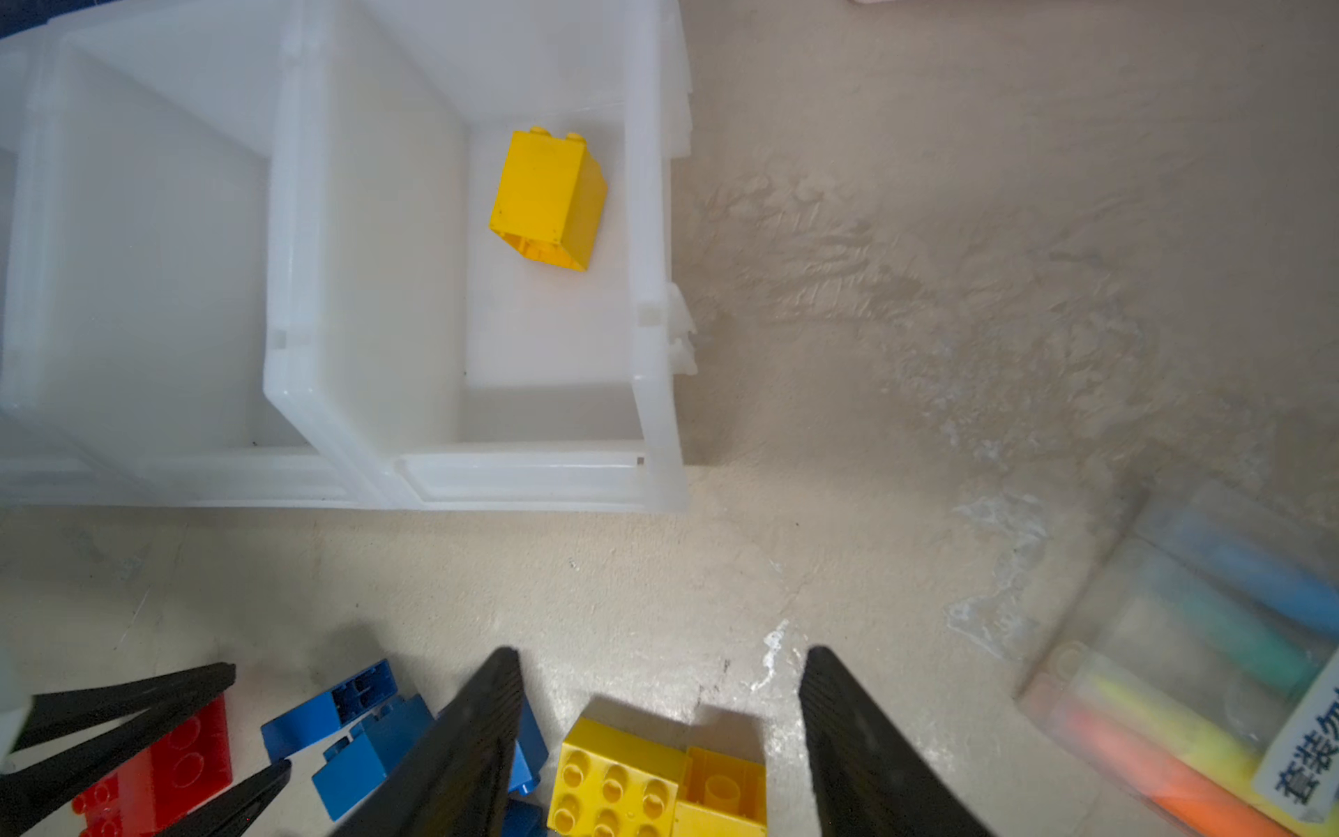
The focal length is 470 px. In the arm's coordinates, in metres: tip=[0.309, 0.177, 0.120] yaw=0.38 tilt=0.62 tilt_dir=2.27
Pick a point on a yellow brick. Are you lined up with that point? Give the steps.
Yellow brick: at (722, 794)
Spot straight below the gripper: (712, 570)
Error right in the image: about 0.004 m
Error up in the image: about -0.073 m
Image right, in the arm's axes = (cos(yaw), sin(yaw)) = (cos(0.38), sin(0.38)) = (0.929, 0.371)
Image up, in the arm's axes = (-sin(yaw), cos(yaw)) = (-0.371, 0.929)
Move = error right * image right + error up * image up = 0.004 * (0.929, 0.371) + (-0.073) * (-0.371, 0.929) = (0.031, -0.066) m
Target = tip + move = (0.309, 0.177) + (0.031, -0.066) = (0.340, 0.111) m
Distance to move = sqrt(0.031^2 + (-0.066)^2) = 0.073 m
Lined up (within 0.02 m)? 0.073 >= 0.02, so no
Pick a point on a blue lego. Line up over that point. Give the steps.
Blue lego: at (332, 710)
Spot straight below the gripper: (712, 570)
Error right in the image: about -0.157 m
Error up in the image: about -0.053 m
Image right, in the arm's axes = (cos(yaw), sin(yaw)) = (cos(0.38), sin(0.38)) = (0.929, 0.371)
Image up, in the arm's axes = (-sin(yaw), cos(yaw)) = (-0.371, 0.929)
Move = error right * image right + error up * image up = -0.157 * (0.929, 0.371) + (-0.053) * (-0.371, 0.929) = (-0.126, -0.107) m
Target = tip + move = (0.309, 0.177) + (-0.126, -0.107) = (0.183, 0.070) m
Distance to move = sqrt((-0.126)^2 + (-0.107)^2) = 0.165 m
Lined up before moving (within 0.02 m)? 0.165 >= 0.02, so no
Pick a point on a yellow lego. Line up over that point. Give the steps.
Yellow lego: at (551, 193)
Spot straight below the gripper: (712, 570)
Error right in the image: about -0.056 m
Error up in the image: about 0.141 m
Image right, in the arm's axes = (cos(yaw), sin(yaw)) = (cos(0.38), sin(0.38)) = (0.929, 0.371)
Image up, in the arm's axes = (-sin(yaw), cos(yaw)) = (-0.371, 0.929)
Move = error right * image right + error up * image up = -0.056 * (0.929, 0.371) + 0.141 * (-0.371, 0.929) = (-0.104, 0.110) m
Target = tip + move = (0.309, 0.177) + (-0.104, 0.110) = (0.205, 0.287) m
Distance to move = sqrt((-0.104)^2 + 0.110^2) = 0.151 m
Lined up before moving (within 0.02 m)? 0.151 >= 0.02, so no
